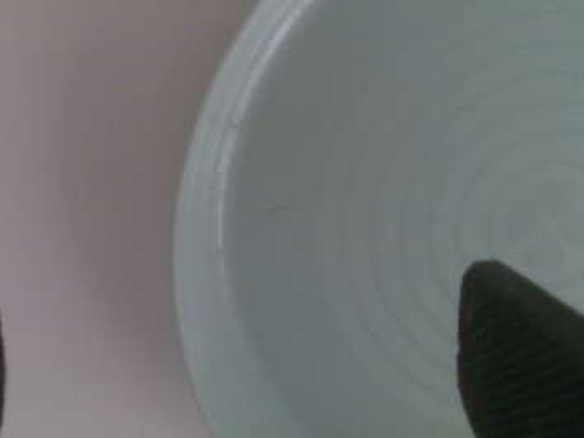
Prompt: How far should the end effector advance along its axis to be level with the green bowl @ column 460, row 156? Tell me briefly.
Response: The green bowl @ column 460, row 156: 7.0 cm.

Prompt: Vertical misalignment, gripper frame, to the green bowl @ column 460, row 156: how much and which way? Tell me briefly.
Response: Jog 0.2 cm up.

Prompt: Looking down from my wrist, is the green bowl @ column 460, row 156 off to my left? True or false?
Response: False

